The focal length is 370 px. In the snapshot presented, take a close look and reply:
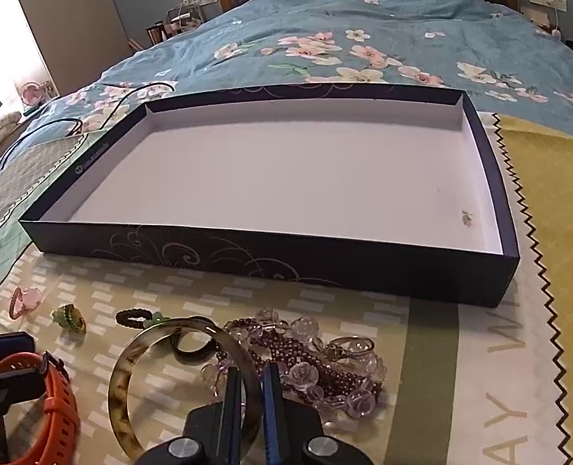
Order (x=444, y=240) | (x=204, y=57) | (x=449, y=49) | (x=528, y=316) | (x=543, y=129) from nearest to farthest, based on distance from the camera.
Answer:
(x=528, y=316) < (x=444, y=240) < (x=543, y=129) < (x=449, y=49) < (x=204, y=57)

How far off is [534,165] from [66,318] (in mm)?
314

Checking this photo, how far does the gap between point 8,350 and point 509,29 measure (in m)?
1.545

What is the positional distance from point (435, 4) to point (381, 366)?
1688mm

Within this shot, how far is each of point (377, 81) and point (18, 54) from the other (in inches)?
100.41

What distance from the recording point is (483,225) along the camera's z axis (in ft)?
0.597

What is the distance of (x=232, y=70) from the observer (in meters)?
0.599

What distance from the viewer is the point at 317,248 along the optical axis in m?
0.152

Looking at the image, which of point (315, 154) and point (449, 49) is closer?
point (315, 154)

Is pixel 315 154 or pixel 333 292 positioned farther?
pixel 315 154

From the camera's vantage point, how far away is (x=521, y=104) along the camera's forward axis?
499 mm

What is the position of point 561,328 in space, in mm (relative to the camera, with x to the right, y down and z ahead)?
(128, 37, 129)

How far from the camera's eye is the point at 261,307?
16.4 centimetres

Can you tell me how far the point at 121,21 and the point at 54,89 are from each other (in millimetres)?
877

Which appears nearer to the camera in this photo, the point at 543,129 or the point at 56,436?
the point at 56,436

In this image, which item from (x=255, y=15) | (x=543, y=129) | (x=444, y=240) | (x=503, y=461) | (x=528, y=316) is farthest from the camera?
(x=255, y=15)

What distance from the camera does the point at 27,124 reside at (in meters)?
1.850

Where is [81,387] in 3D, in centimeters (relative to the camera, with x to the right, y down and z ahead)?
(-9.7, 7.1, 14.1)

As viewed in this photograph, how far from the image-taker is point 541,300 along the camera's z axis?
5.58 inches

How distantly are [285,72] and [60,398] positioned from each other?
556mm

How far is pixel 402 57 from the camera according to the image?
717 millimetres

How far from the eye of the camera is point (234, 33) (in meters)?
0.963

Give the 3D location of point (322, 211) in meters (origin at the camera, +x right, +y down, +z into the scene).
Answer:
(0.020, -0.012, 0.208)
